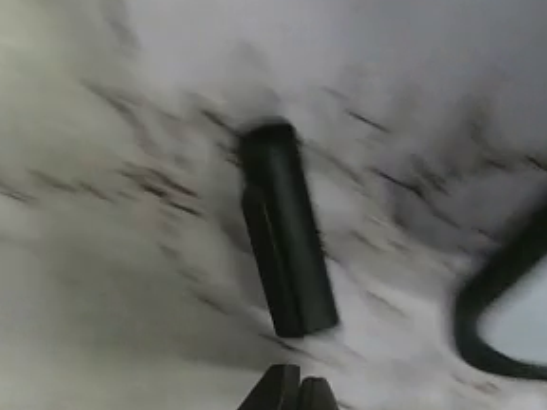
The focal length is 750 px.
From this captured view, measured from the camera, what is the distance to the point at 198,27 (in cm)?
12.2

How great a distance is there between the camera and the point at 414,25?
12.6 centimetres

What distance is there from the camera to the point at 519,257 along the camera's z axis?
0.10m

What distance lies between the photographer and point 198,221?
0.447 ft

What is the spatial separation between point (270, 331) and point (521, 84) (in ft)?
0.22

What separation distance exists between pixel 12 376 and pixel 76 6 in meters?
0.07

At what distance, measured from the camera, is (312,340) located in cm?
15.1

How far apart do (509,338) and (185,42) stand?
0.07m

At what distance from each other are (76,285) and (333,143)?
0.05 metres

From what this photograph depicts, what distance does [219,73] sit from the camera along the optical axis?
0.12m

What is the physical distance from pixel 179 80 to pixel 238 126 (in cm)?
1.2

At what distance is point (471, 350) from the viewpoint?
0.12 m

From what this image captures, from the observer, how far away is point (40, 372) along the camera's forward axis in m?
0.15

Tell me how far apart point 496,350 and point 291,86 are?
56mm

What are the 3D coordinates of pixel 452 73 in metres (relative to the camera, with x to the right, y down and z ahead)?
(0.031, -0.023, 0.131)

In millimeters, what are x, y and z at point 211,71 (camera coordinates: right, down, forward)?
(-10, -21, 125)

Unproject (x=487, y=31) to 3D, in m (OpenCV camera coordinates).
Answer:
(0.036, -0.029, 0.128)

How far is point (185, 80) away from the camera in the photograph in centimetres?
12.5
